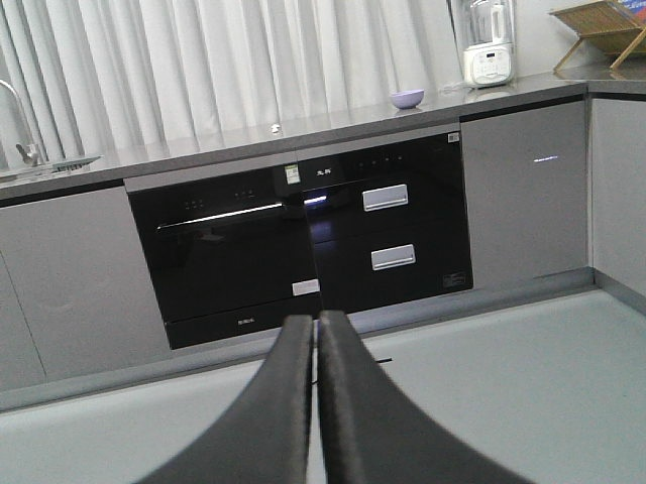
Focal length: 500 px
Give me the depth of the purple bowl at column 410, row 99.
About 72.2 inches.
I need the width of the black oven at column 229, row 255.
About 22.4 inches.
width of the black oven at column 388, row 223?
About 22.5 inches.
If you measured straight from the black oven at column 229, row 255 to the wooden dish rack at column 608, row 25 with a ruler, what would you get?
About 68.5 inches.
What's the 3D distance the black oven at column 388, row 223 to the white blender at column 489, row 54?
About 33.1 inches.
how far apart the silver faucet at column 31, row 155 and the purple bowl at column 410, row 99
About 61.6 inches.
